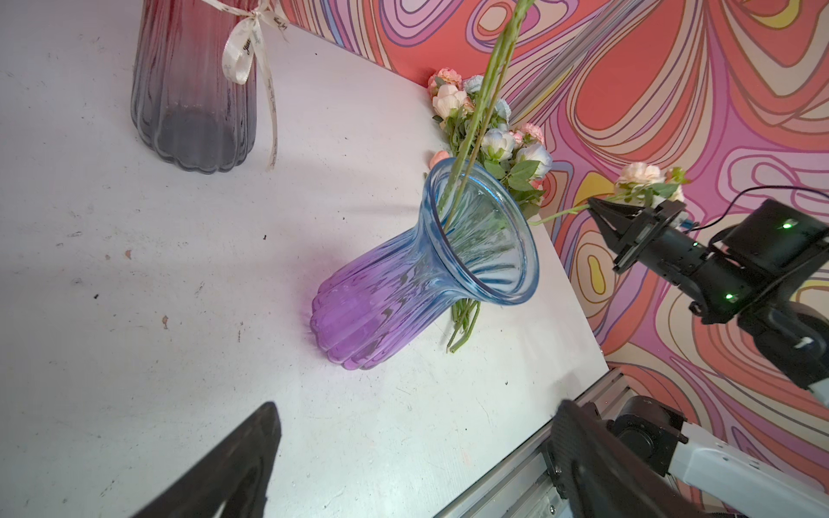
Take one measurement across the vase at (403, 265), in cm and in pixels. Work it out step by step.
True size ~ 21.3 cm
Endpoints: (312, 305), (521, 214)
Size in the image = sqrt((521 - 312)**2 + (305 - 214)**2) = 228 px
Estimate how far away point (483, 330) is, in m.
0.472
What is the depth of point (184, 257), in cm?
27.1
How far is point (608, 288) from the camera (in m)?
0.722
